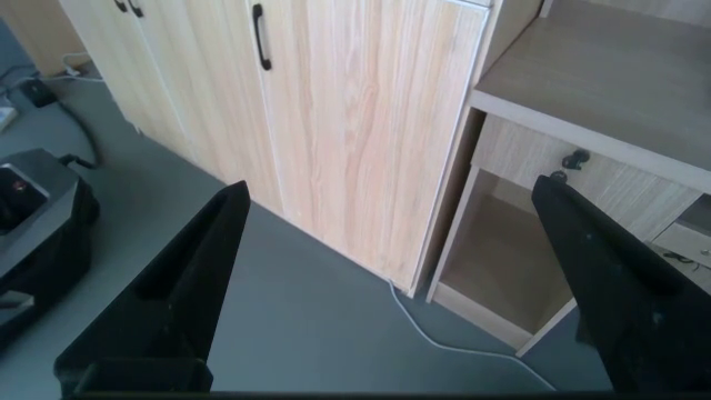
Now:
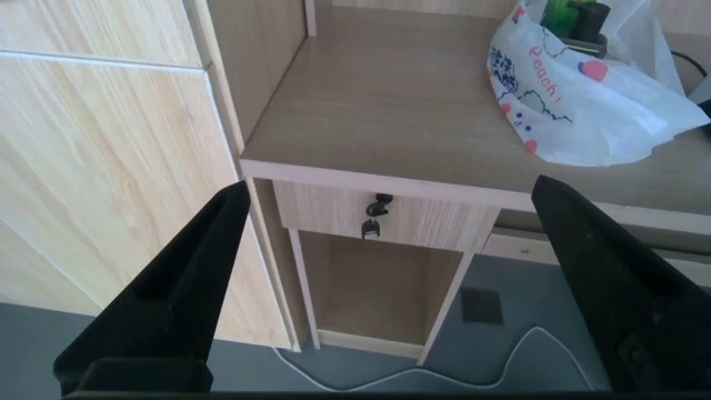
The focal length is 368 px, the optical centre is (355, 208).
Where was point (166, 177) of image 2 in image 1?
[403, 92]
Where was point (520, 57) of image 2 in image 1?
out of view
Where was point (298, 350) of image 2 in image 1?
[411, 296]
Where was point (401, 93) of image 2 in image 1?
[621, 78]
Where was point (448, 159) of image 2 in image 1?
[659, 136]
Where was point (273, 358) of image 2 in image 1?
[387, 294]
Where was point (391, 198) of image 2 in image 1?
[588, 158]
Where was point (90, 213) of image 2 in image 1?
[326, 111]
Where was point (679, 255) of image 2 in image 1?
out of view
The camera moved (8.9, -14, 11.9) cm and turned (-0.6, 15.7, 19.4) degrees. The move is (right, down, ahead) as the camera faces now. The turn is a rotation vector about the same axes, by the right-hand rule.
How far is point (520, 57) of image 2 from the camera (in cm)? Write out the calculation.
In image 1: out of view, so can't triangulate
Estimated depth ≈ 43.7 cm
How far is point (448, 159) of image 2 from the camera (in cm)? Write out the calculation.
In image 1: (659, 136)
Lens distortion: small
Corrected for the turn = (659, 136) rotated by (0.6, -15.7, -19.4) degrees = (486, 76)
Shift in y = 76 - 159 = -83 px
Pixels from centre = 76 - 208 = -132 px
Depth = (focal length × move down - pixels from centre × move ahead) / shift = (368 × (-14) - (-132) × 11.9) / (-83) = (-5152 - (-1570.8)) / (-83) = -3581.2 / (-83) = 43.1 cm
